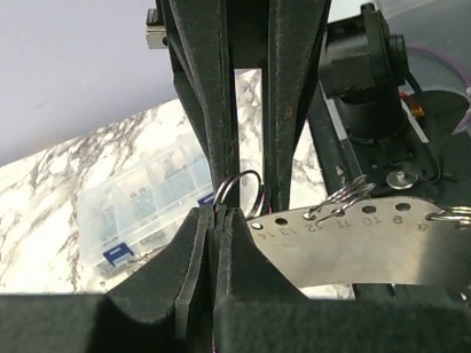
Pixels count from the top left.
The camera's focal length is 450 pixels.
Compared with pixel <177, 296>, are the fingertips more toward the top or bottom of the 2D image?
top
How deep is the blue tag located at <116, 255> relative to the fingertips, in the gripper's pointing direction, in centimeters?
16
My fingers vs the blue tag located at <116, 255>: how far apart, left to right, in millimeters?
128 left
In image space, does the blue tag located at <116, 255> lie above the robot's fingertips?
no
